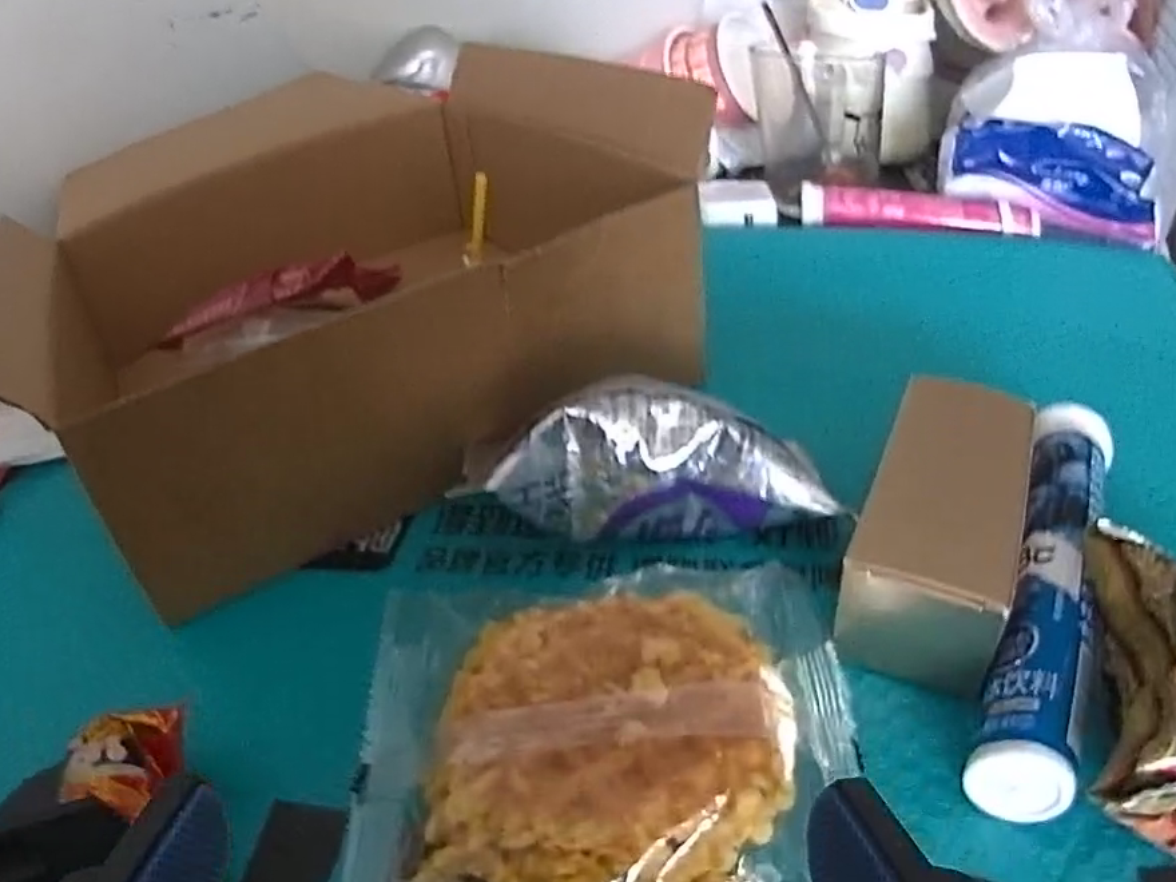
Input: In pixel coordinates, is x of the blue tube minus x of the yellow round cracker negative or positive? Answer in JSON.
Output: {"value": "positive"}
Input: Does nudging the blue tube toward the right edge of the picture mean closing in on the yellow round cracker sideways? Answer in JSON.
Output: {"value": "no"}
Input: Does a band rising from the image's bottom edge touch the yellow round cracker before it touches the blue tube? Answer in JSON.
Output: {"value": "yes"}
